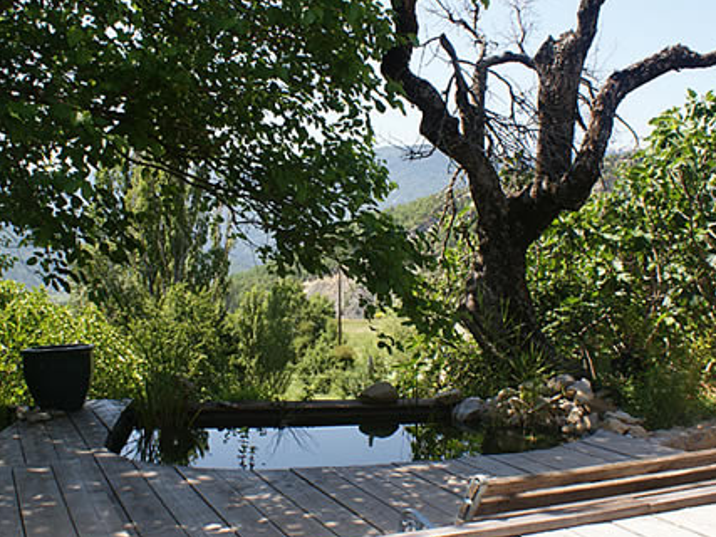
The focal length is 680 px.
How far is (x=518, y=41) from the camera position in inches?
255

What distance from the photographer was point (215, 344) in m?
7.31

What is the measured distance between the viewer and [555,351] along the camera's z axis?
6.20m

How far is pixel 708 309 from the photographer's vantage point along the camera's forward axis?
5.74 m

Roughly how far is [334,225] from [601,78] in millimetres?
3718

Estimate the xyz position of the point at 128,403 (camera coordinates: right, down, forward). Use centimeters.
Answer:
(-184, 108, 536)

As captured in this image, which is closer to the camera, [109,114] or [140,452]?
[109,114]

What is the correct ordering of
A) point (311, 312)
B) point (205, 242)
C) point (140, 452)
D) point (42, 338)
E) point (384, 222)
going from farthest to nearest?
1. point (311, 312)
2. point (205, 242)
3. point (42, 338)
4. point (140, 452)
5. point (384, 222)

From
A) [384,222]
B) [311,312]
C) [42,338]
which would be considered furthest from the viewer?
[311,312]

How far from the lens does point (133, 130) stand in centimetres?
353

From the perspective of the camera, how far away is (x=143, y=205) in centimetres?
1000

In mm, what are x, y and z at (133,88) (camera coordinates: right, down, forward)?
(-1172, -940, 3509)

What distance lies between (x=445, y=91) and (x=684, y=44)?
2207 millimetres

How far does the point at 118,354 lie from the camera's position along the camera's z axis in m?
6.08

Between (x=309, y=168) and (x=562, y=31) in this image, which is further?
(x=562, y=31)

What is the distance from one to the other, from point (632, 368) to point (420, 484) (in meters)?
3.26

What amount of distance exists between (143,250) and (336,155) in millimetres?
1238

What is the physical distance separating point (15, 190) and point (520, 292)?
427 centimetres

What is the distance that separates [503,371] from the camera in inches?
236

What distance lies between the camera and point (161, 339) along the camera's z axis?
6.20 m

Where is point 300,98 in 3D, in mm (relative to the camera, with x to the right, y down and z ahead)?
(-354, -1051, 4214)

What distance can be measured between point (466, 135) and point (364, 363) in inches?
128

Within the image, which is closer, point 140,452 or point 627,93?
point 140,452
